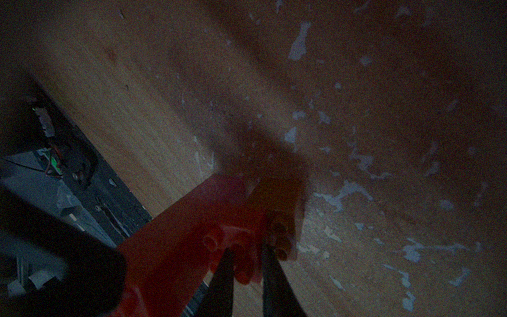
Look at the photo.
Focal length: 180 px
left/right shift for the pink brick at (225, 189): 18 mm to the left
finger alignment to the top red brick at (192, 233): 31 mm to the left / 10 mm up
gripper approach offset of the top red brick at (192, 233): 6 mm
